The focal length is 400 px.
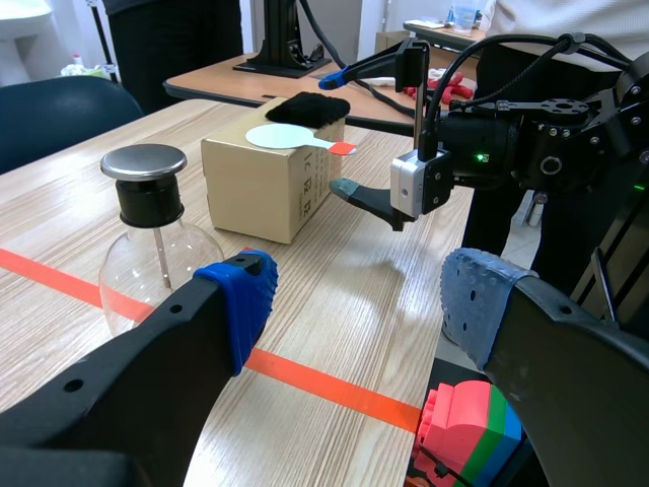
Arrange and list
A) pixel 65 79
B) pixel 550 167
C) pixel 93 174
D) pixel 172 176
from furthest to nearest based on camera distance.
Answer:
pixel 65 79 → pixel 93 174 → pixel 550 167 → pixel 172 176

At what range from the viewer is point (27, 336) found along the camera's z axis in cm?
32.0

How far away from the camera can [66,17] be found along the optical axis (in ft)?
6.574

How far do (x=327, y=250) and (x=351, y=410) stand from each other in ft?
0.621

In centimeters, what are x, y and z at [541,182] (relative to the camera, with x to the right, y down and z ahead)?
(17.0, -5.6, 31.6)

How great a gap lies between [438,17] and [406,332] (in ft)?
6.863

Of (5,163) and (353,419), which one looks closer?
(353,419)

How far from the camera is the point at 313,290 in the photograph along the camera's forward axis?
1.254 ft

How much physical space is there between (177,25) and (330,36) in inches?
78.91

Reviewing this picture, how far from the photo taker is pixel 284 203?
1.318 feet

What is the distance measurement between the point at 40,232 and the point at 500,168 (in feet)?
1.542

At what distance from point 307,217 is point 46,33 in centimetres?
232.8

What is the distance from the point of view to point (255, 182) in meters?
0.399

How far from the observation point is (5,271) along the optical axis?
14.91 inches

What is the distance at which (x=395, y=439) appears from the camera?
10.58 inches

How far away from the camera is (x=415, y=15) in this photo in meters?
2.773

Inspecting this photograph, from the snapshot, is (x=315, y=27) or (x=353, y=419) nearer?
(x=353, y=419)

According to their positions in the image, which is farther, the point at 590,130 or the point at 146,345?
the point at 590,130

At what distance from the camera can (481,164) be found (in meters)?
0.329

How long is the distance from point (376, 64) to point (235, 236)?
0.758 feet

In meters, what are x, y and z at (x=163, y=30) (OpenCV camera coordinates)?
(-0.450, -0.607, 1.082)

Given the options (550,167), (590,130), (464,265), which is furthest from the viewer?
(550,167)

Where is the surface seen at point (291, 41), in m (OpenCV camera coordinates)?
(-0.095, -0.553, 1.038)
